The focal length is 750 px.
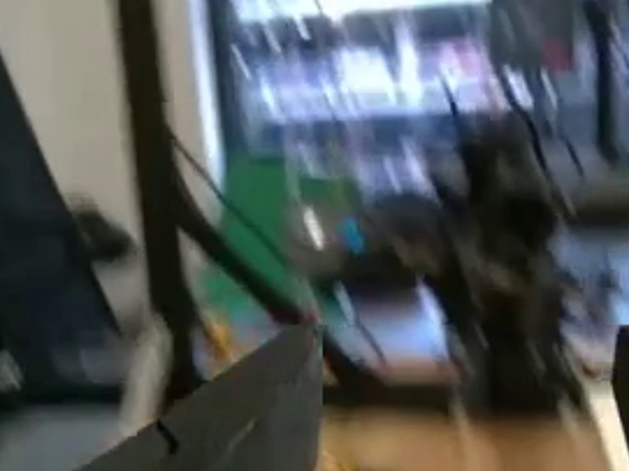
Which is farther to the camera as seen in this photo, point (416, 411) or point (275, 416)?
point (416, 411)

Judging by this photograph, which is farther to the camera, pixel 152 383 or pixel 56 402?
pixel 56 402

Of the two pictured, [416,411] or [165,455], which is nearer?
[165,455]

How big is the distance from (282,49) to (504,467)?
123.24 inches

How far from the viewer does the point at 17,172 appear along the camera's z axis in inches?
49.65

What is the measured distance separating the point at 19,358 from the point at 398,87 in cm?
275.9

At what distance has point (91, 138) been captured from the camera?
98.77 inches

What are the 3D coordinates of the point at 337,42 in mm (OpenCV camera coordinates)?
(117, -903, 3517)

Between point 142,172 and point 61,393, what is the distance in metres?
0.292

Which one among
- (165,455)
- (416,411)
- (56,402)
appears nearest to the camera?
(165,455)

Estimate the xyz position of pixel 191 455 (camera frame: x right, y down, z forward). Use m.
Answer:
(-0.011, 0.020, 0.069)

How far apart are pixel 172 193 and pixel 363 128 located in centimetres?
282.6

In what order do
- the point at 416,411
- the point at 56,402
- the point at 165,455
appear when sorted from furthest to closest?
the point at 56,402
the point at 416,411
the point at 165,455

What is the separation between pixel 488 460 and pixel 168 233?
15.55 inches

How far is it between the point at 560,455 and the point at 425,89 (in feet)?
9.657

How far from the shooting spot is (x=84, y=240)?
1236 mm

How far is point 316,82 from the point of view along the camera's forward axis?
11.698ft

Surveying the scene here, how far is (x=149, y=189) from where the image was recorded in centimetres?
79.3

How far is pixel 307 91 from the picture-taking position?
3.581m

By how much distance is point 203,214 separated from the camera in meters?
0.813

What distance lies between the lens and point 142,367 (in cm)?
80.6

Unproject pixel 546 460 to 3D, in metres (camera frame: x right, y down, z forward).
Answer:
(0.210, 0.204, 0.659)

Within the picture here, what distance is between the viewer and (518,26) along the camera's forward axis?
141.0 centimetres
